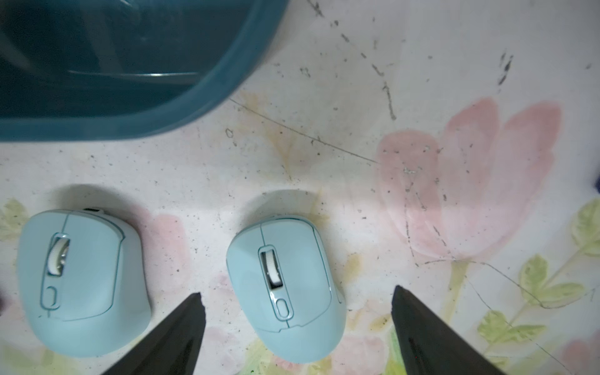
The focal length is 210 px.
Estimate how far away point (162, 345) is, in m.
0.068
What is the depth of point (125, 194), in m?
0.132
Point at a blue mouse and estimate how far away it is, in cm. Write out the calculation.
Pixel: (292, 302)
Edges: (242, 309), (331, 274)
Size in pixels = √((331 - 242)² + (309 - 274)²) = 96 px
True size ≈ 5.6 cm
Depth = focal length · true size / size in pixels = 210 · 5.6 / 96 = 12.2 cm
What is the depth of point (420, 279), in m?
0.152
